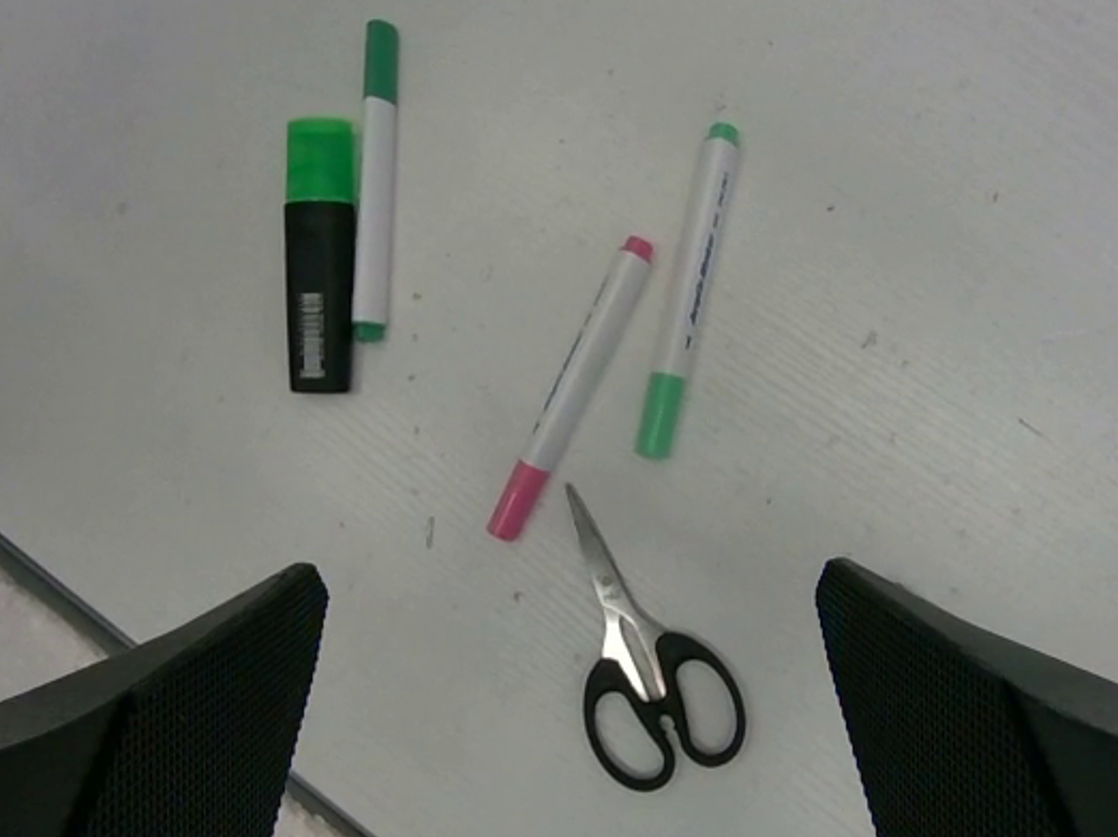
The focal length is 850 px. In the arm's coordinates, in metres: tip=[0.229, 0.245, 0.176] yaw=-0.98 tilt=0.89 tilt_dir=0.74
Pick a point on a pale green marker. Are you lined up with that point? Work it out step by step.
Pale green marker: pixel (716, 174)
Where the gripper would land, going straight down: (656, 508)
Gap right in the picture: about 0.022 m
Gap up in the picture: about 0.121 m
Picture right, in the arm's axes = (cos(yaw), sin(yaw)) = (cos(-0.98), sin(-0.98)) = (0.557, -0.830)
Picture up, in the arm's axes = (-sin(yaw), cos(yaw)) = (0.830, 0.557)
Move = gap right * picture right + gap up * picture up = 0.022 * (0.557, -0.830) + 0.121 * (0.830, 0.557) = (0.113, 0.049) m
Goal = tip + move = (0.229, 0.245) + (0.113, 0.049) = (0.342, 0.294) m
Distance to move = sqrt(0.113^2 + 0.049^2) = 0.123 m
Lined up (within 0.02 m)? 0.123 >= 0.02, so no
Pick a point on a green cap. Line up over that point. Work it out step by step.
Green cap: pixel (320, 146)
Where the gripper would land, going straight down: (656, 508)
Gap right in the picture: about -0.126 m
Gap up in the picture: about 0.137 m
Picture right, in the arm's axes = (cos(yaw), sin(yaw)) = (cos(-0.98), sin(-0.98)) = (0.557, -0.830)
Picture up, in the arm's axes = (-sin(yaw), cos(yaw)) = (0.830, 0.557)
Move = gap right * picture right + gap up * picture up = -0.126 * (0.557, -0.830) + 0.137 * (0.830, 0.557) = (0.044, 0.181) m
Goal = tip + move = (0.229, 0.245) + (0.044, 0.181) = (0.273, 0.426) m
Distance to move = sqrt(0.044^2 + 0.181^2) = 0.186 m
Lined up before the move (within 0.02 m)? 0.186 >= 0.02, so no
